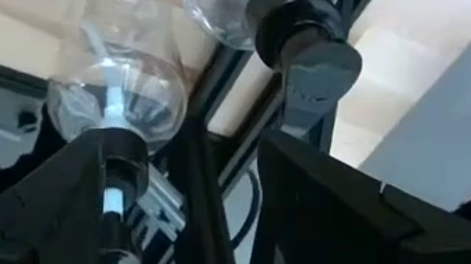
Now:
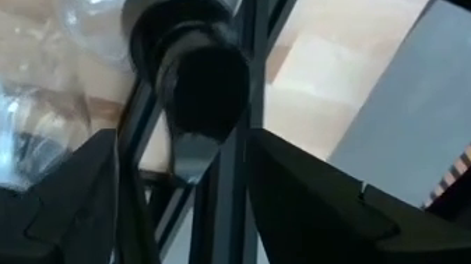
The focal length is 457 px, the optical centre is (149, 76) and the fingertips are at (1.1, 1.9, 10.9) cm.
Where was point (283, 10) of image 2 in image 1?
[360, 2]
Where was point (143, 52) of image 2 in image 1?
[264, 40]
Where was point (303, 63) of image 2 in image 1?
[371, 53]
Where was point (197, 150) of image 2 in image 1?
[300, 119]
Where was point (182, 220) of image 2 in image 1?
[246, 167]
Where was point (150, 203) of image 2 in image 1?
[213, 158]
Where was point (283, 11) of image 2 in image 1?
[360, 4]
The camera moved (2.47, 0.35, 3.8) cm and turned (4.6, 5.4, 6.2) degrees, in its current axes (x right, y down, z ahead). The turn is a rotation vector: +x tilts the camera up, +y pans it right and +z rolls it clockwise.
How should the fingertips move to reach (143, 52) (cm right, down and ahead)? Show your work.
In image 1: (264, 40)
Lens distortion: small
Corrected for the turn = (264, 40) rotated by (-4.6, -5.4, -6.2) degrees = (216, 67)
Shift in x = 216 - 143 = 73 px
Pixels from centre = 216 - 149 = 67 px
Depth = (focal length · move right - pixels from centre · move ahead) / shift = (457 · 2.47 - 67 · 3.8) / 73 = (1128.79 - 254.6) / 73 = 874.19 / 73 = 12.0 cm
Right of the camera = (x - centre x) · depth / focal length = (143 - 149) · 12.0 / 457 = -0.2 cm
Down from the camera = (y - centre y) · depth / focal length = (52 - 76) · 12.0 / 457 = -0.6 cm
From the fingertips = (right, down, depth) - fingertips = (-0.2, -0.6, 12.0) - (1.1, 1.9, 10.9) = (-1.3, -2.5, 1.1) cm
Would closing now pinch that exact spot? no
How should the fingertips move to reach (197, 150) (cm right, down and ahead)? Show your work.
In image 1: (300, 119)
Lens distortion: small
Corrected for the turn = (300, 119) rotated by (-4.6, -5.4, -6.2) degrees = (260, 141)
Shift in x = 260 - 197 = 63 px
Pixels from centre = 260 - 149 = 111 px
Depth = (focal length · move right - pixels from centre · move ahead) / shift = (457 · 2.47 - 111 · 3.8) / 63 = (1128.79 - 421.8) / 63 = 706.99 / 63 = 11.2 cm
Right of the camera = (x - centre x) · depth / focal length = (197 - 149) · 11.2 / 457 = 1.2 cm
Down from the camera = (y - centre y) · depth / focal length = (150 - 76) · 11.2 / 457 = 1.8 cm
From the fingertips = (right, down, depth) - fingertips = (1.2, 1.8, 11.2) - (1.1, 1.9, 10.9) = (0.1, -0.1, 0.3) cm
Would closing now pinch that exact spot? yes
